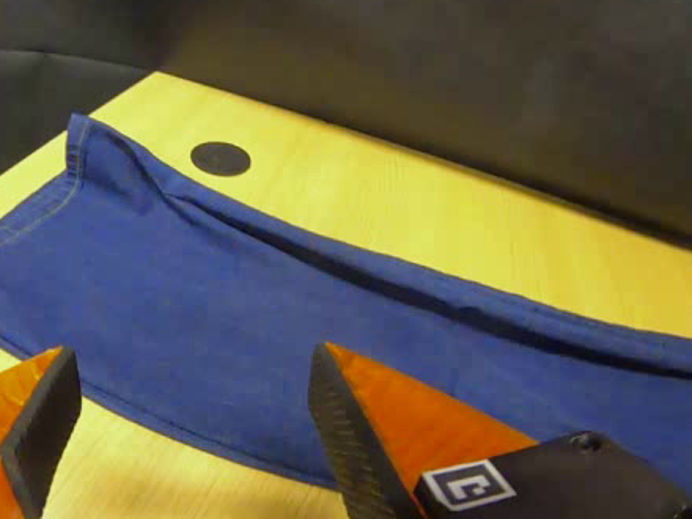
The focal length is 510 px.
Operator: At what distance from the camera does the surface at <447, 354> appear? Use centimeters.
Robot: 31.3 cm
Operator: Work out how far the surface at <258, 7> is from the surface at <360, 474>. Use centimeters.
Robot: 44.7 cm
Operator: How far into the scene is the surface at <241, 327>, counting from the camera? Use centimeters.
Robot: 29.8 cm
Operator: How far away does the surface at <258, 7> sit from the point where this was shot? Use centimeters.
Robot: 40.8 cm
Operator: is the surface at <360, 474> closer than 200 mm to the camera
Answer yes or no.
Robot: yes
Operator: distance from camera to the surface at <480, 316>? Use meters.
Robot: 0.328 m
